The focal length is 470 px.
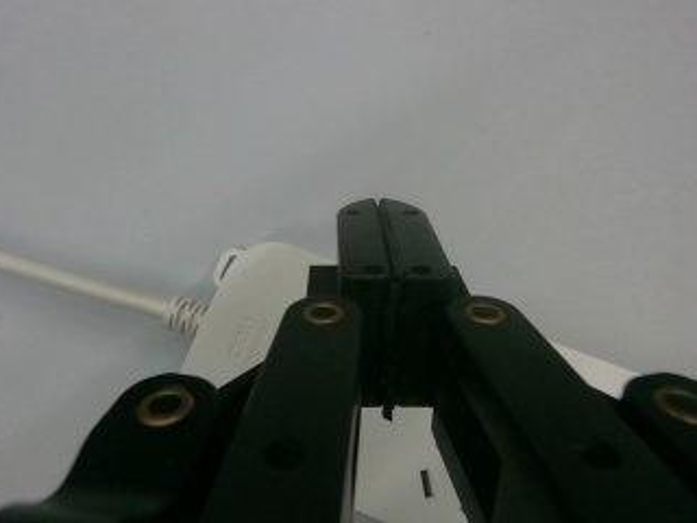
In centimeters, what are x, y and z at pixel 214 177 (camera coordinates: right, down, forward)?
(-5.7, -3.6, 20.0)

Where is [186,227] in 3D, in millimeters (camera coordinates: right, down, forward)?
(-67, -14, 193)

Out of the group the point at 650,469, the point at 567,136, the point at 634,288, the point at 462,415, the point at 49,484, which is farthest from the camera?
the point at 567,136

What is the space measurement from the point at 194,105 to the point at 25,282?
102 mm

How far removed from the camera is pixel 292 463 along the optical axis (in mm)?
52

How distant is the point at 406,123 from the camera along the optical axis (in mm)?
208

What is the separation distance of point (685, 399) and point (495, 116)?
0.555 feet

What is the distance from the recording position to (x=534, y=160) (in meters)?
0.202

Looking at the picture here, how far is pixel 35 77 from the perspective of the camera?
21.7 cm

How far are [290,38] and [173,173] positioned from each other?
8.6 cm

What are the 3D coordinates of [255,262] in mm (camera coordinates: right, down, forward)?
(-31, 0, 158)

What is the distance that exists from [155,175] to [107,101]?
1.84 inches

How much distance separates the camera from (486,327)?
75mm

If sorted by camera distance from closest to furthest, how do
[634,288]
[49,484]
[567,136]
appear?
[49,484]
[634,288]
[567,136]

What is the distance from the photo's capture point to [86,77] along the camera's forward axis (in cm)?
21.6

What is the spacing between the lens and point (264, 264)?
158 millimetres

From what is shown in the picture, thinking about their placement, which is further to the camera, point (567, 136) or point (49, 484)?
point (567, 136)

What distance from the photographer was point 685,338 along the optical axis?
0.586 ft

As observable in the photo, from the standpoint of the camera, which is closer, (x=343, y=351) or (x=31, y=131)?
(x=343, y=351)

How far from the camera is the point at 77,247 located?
191 mm

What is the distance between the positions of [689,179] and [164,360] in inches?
8.90

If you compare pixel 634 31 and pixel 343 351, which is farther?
pixel 634 31

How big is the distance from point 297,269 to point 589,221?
0.122m
